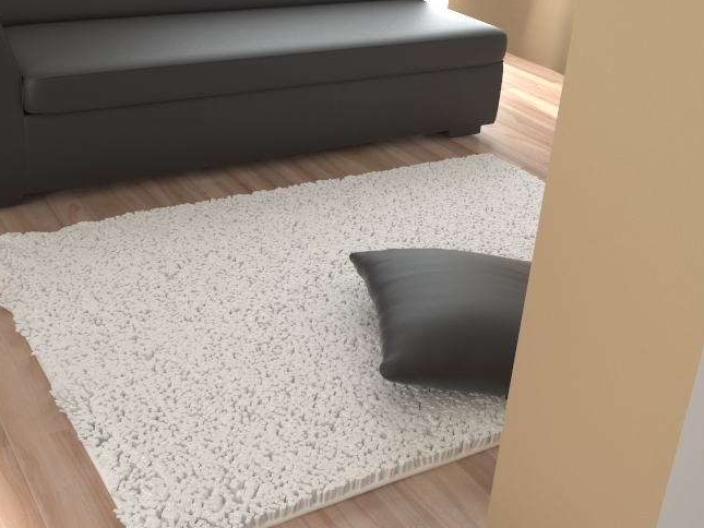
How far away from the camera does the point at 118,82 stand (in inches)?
120

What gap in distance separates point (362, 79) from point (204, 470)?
198 centimetres

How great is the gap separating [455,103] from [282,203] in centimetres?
104

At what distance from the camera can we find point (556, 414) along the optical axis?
4.07 feet

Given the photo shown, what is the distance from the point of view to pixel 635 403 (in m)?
1.12

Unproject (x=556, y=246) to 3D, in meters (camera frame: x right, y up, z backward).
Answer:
(0.25, 0.02, -1.18)

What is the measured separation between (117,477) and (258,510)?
300 mm

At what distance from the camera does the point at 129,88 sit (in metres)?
3.07

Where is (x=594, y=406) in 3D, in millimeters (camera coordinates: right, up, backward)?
(286, -167, -1181)

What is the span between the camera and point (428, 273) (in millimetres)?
2490

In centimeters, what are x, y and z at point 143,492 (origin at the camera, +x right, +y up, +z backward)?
(-42, -46, -195)

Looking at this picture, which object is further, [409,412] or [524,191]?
[524,191]

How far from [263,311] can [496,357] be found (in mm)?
661

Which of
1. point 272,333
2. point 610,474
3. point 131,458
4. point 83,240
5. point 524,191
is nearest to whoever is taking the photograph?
point 610,474

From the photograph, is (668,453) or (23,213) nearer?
(668,453)

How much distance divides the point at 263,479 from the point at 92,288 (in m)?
0.89

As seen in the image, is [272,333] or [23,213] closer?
[272,333]

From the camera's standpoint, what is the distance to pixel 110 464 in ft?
6.62

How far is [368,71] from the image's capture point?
11.7ft

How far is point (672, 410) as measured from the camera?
108 centimetres

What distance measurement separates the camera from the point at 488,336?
2.29 metres

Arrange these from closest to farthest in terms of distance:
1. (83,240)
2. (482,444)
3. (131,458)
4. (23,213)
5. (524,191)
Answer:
(131,458) < (482,444) < (83,240) < (23,213) < (524,191)

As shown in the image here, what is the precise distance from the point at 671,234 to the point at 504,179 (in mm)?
2589
